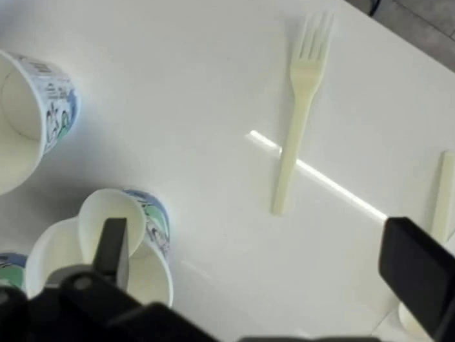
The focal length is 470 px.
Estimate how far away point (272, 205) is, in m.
0.37
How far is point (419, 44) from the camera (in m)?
1.04
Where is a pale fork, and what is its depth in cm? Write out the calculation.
Pixel: (310, 49)
Edges: (274, 213), (318, 15)
Size in the image = sqrt((318 - 274)**2 + (213 - 15)**2) = 203 px
True size ~ 14.8 cm
Distance = focal length * true size / size in the image = 470 * 14.8 / 203 = 34.3 cm
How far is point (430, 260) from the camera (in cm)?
13.1
